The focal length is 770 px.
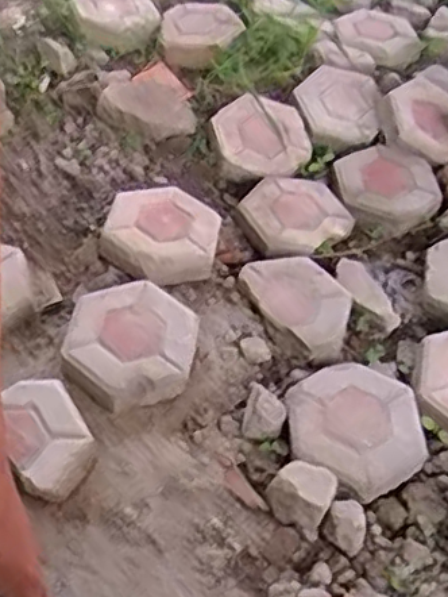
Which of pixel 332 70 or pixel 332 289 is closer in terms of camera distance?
pixel 332 289

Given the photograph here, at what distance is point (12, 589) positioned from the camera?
44.3 cm

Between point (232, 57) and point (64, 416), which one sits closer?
point (64, 416)

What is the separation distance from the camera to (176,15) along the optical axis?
1.668m

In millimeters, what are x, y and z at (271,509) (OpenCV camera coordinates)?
(66, 292, 1085)

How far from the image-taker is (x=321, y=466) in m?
1.094

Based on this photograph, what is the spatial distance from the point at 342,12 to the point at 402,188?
22.15 inches

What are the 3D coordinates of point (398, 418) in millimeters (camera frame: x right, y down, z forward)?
(261, 176, 1161)

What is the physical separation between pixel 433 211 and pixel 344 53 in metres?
0.446

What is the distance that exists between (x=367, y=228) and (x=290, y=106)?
29.9 centimetres

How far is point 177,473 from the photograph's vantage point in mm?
1110

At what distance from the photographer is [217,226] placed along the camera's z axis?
4.499ft

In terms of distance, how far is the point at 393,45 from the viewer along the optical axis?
5.559 feet

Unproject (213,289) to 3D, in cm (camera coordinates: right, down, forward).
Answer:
(-1.8, -1.7, 131.4)

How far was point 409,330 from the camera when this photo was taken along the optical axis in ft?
4.271

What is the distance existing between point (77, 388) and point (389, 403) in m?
0.474

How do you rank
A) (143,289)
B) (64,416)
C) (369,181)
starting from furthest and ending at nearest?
(369,181)
(143,289)
(64,416)

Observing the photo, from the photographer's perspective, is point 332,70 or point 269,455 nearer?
point 269,455

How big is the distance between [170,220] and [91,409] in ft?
1.201

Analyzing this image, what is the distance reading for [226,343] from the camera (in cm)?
124.1

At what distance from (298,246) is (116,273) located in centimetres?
32.2

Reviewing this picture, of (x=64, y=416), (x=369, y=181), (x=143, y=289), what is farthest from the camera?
(x=369, y=181)

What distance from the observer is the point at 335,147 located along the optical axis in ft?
5.024
